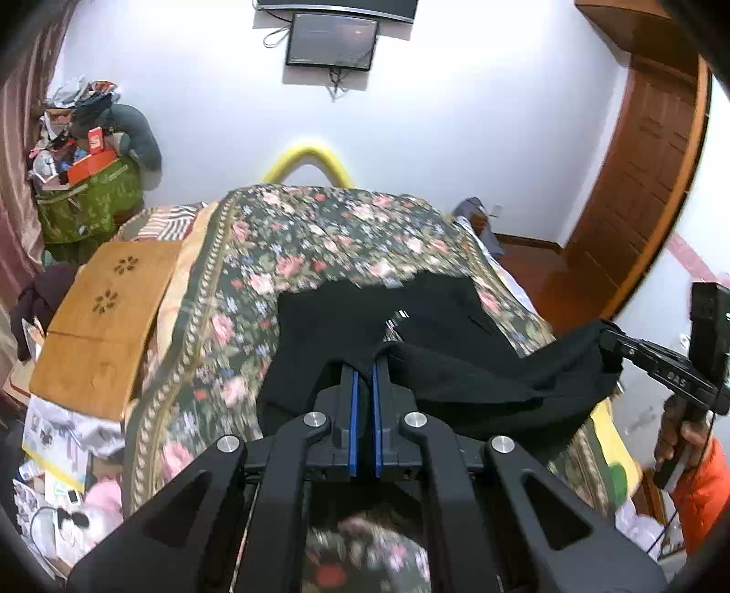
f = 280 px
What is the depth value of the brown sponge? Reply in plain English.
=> No brown sponge in view, so I can't say.
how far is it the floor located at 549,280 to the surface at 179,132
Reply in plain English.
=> Best guess: 2.53 meters.
